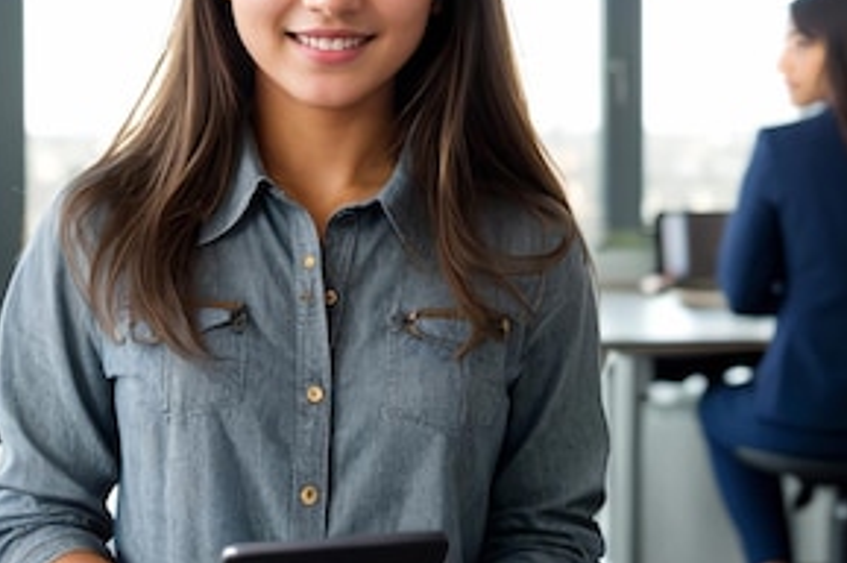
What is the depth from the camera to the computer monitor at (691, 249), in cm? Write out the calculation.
Opposite edges: (691, 209), (691, 288)
Physical span parallel to the image plane ≈ 23.5 cm
Span in the image = 288 − 209 = 79 px
Focal length ≈ 1460 px
Depth = focal length × physical span ÷ span in the image = 1460 × 23.5 ÷ 79 = 434.3 cm
